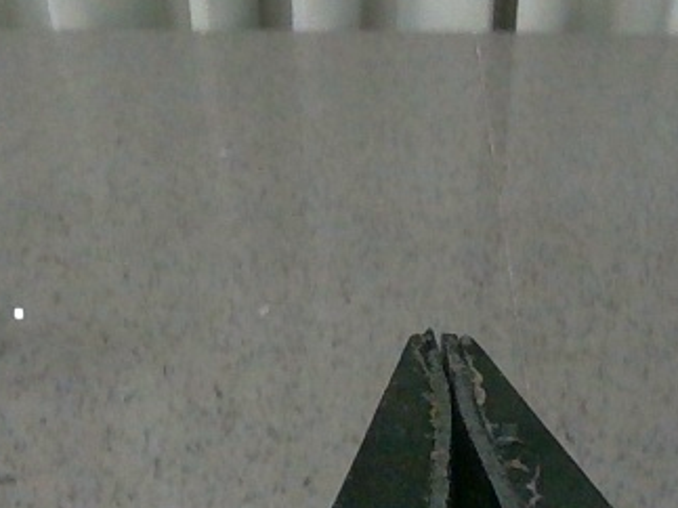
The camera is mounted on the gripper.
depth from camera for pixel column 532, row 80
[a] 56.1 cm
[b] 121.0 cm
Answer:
[a] 56.1 cm
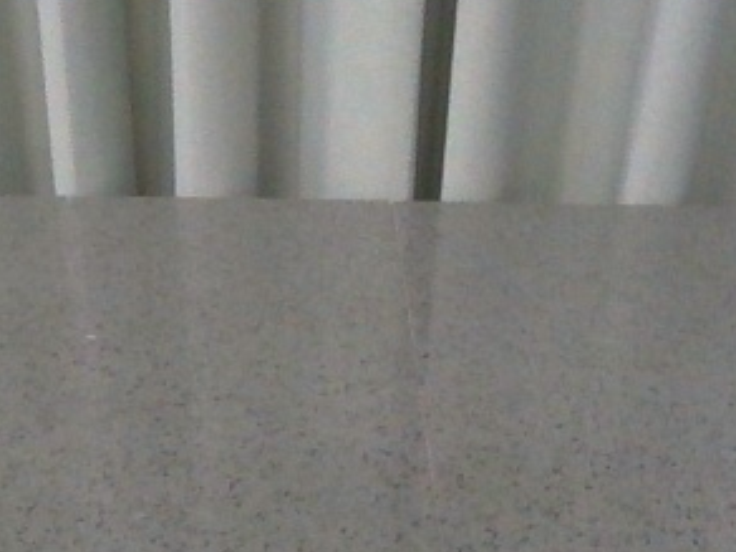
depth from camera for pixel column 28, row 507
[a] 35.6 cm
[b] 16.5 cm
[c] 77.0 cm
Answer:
[a] 35.6 cm
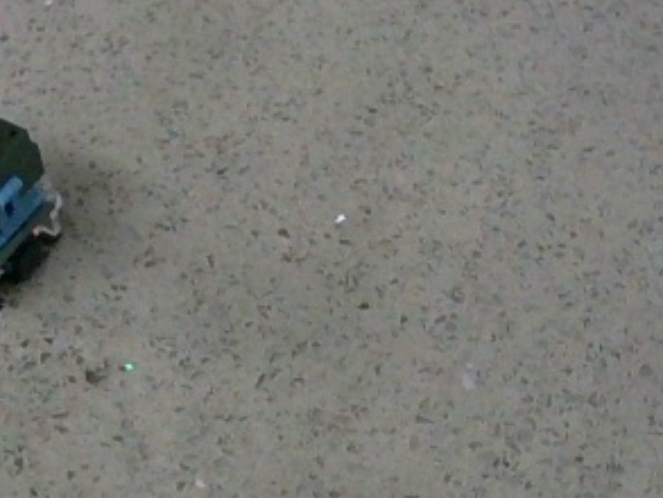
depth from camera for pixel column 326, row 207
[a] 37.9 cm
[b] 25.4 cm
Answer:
[b] 25.4 cm
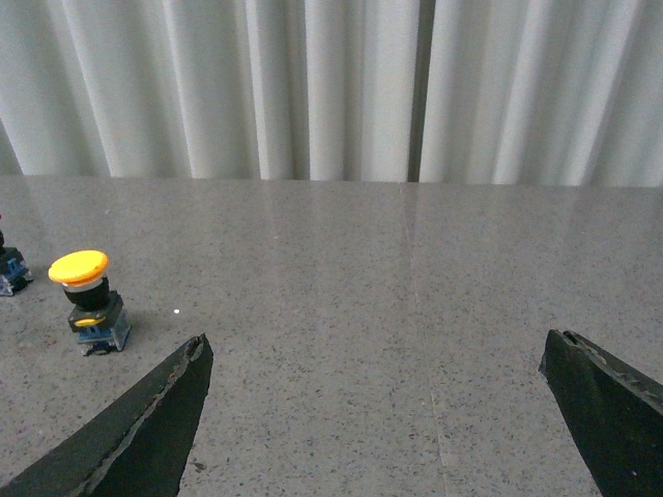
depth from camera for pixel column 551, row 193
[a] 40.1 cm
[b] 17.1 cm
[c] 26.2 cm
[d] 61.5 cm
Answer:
[d] 61.5 cm
